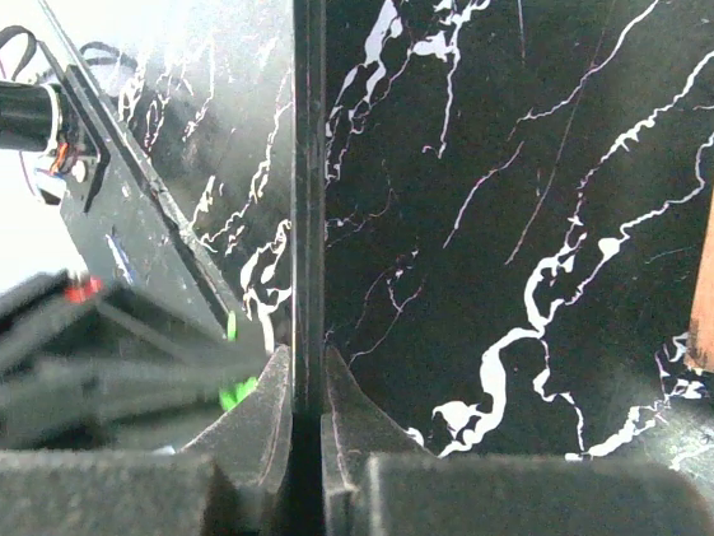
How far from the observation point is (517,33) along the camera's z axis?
22.0 centimetres

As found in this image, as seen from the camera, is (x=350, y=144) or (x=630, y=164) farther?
(x=350, y=144)

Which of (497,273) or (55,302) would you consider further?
(497,273)

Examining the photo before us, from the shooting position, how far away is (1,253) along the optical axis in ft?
2.257

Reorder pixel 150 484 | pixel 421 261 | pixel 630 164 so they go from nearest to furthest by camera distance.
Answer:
1. pixel 150 484
2. pixel 630 164
3. pixel 421 261

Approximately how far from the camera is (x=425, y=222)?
253 mm

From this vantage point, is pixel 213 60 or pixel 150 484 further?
pixel 213 60

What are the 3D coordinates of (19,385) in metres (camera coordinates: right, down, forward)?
(-0.100, 0.035, 0.155)

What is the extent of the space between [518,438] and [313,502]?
0.161 m

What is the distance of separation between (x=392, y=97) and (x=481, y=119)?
0.048 m

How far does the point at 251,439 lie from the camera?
82 millimetres

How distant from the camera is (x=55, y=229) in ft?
1.814

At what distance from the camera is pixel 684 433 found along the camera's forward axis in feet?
0.623

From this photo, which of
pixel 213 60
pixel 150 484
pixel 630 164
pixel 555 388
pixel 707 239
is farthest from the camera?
pixel 213 60

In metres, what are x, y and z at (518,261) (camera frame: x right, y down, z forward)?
(0.064, -0.002, 0.225)

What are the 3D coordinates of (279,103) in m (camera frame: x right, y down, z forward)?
(-0.044, -0.092, 0.312)

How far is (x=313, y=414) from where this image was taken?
9.7 cm

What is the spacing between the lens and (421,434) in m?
0.261

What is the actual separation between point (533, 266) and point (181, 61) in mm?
283

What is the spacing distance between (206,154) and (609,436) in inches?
11.11

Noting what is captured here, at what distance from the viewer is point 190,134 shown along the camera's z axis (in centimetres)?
37.4

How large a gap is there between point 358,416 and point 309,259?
0.029 metres

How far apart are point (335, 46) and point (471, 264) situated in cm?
13.2
